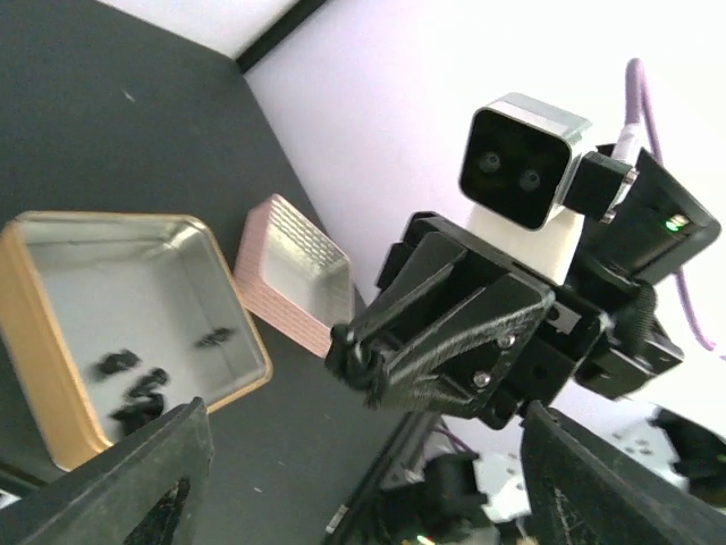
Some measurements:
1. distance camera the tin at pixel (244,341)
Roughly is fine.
~451 mm
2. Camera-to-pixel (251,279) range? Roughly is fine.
~514 mm
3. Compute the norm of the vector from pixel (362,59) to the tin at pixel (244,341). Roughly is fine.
~580 mm
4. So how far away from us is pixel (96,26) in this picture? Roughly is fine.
~546 mm
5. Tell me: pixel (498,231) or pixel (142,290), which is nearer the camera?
Pixel (498,231)
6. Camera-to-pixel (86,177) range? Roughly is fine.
~433 mm
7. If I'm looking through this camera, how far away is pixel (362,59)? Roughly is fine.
~793 mm
